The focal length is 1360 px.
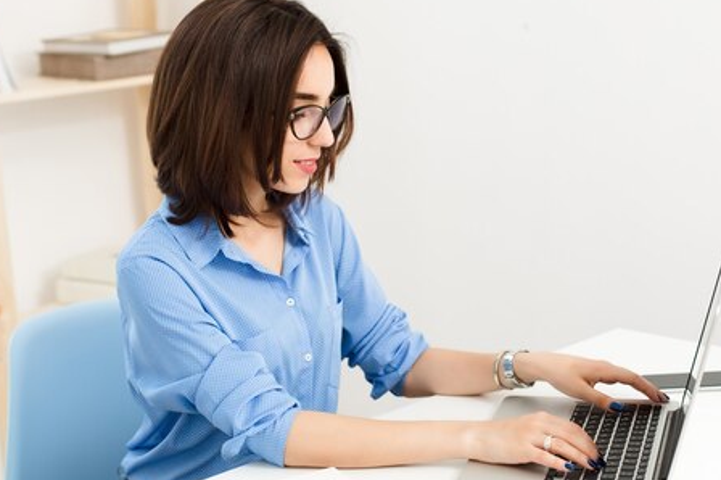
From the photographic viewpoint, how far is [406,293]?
3.04m

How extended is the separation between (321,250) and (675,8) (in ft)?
2.94

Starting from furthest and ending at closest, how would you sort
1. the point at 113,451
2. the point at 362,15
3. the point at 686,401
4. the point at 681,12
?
the point at 362,15
the point at 681,12
the point at 113,451
the point at 686,401

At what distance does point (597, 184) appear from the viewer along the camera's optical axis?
2625 mm

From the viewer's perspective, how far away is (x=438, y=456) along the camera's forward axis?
1628 mm

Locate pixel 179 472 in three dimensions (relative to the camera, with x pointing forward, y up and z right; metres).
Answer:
(1.87, -0.32, -0.25)

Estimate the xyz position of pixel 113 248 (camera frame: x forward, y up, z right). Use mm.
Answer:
(3294, -21, -595)

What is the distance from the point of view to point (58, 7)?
10.5ft

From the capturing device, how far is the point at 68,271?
10.4 feet

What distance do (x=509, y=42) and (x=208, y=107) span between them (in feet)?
3.62

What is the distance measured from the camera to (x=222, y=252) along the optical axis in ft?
5.92

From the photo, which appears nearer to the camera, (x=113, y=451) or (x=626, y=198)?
(x=113, y=451)

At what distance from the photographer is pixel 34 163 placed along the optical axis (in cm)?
319

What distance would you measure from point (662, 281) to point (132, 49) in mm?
1310

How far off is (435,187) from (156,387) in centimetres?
125

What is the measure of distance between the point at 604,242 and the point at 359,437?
44.2 inches

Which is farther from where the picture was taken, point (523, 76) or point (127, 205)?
point (127, 205)

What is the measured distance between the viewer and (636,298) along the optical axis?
102 inches

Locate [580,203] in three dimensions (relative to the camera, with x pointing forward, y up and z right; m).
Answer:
(2.66, 0.07, 0.43)

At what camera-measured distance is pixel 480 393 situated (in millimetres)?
1915

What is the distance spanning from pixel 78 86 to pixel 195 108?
1.28 m

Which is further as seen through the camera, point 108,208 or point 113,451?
point 108,208

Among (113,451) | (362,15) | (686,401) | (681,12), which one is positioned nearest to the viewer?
(686,401)
